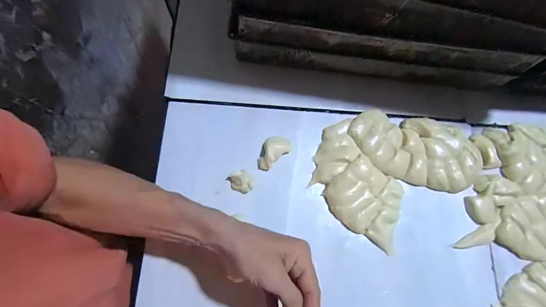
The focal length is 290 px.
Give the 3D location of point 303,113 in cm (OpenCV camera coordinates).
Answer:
(4.9, -6.4, 47.1)

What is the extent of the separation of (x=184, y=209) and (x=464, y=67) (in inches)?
17.96

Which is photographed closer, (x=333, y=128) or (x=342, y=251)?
(x=342, y=251)

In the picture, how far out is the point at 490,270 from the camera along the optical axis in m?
0.42

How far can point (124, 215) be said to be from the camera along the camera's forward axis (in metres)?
0.30

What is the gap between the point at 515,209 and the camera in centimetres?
44.0

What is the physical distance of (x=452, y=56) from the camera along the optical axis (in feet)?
1.39

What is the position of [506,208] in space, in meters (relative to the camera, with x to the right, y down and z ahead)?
(0.349, 0.082, 0.435)

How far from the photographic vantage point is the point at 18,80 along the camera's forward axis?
58.0 centimetres

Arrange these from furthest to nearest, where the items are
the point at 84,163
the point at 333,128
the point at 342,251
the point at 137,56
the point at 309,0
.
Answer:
1. the point at 137,56
2. the point at 333,128
3. the point at 342,251
4. the point at 309,0
5. the point at 84,163

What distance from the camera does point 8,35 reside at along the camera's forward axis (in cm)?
55.2

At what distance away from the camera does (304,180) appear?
438 mm

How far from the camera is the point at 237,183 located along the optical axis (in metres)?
0.42

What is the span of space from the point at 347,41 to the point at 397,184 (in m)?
0.22

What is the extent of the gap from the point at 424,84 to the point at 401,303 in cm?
35.2

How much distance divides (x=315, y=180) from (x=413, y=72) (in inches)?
9.43

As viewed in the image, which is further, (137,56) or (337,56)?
(137,56)

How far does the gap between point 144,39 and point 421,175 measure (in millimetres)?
1031

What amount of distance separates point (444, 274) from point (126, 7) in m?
1.14

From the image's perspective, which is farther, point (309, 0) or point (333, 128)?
point (333, 128)

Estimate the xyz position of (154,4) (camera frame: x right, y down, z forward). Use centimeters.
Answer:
(-42.8, -53.6, 105.1)

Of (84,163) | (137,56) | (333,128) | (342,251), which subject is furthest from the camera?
(137,56)

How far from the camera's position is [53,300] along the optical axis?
26.2cm
